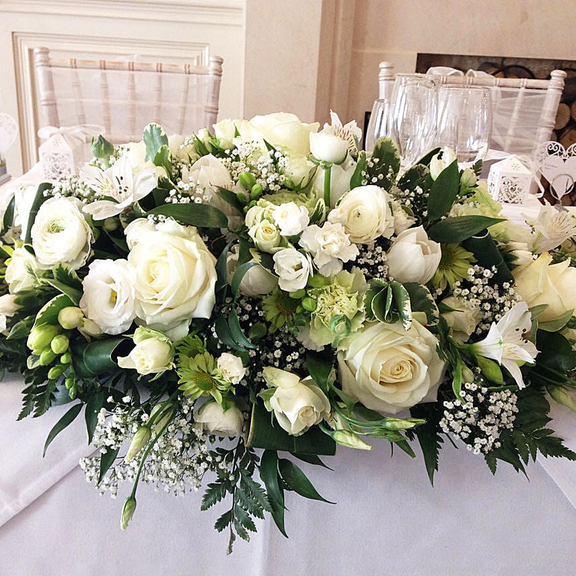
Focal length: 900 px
What's the depth to the wine glass at x=414, y=116?
Answer: 1105 mm
Compare the wedding chair at x=128, y=94 with the white alstroemeria flower at x=509, y=341: which one is closer to the camera?
Answer: The white alstroemeria flower
I'm wondering how far the wine glass at x=414, y=116 is from the wedding chair at x=128, y=94.
Answer: 969 mm
Depth reading at the spot at x=398, y=256?
Answer: 755 mm
How far back from the lens is the spot at x=175, y=212?
Answer: 738 mm
Give me the direct distance from the white alstroemeria flower at x=509, y=341 to the spot at x=175, y=212.
Answer: 292 mm
